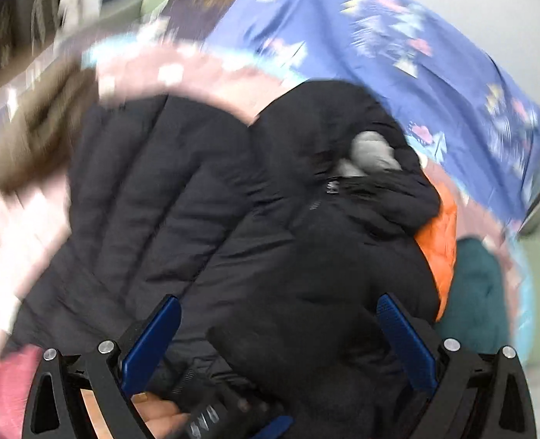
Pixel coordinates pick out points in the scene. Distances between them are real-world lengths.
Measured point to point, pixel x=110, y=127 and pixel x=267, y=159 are 19cm apart.
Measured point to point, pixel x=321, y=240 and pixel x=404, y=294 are 11cm apart.
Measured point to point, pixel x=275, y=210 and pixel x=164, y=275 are 14cm apart.
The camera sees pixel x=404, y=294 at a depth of 22cm.
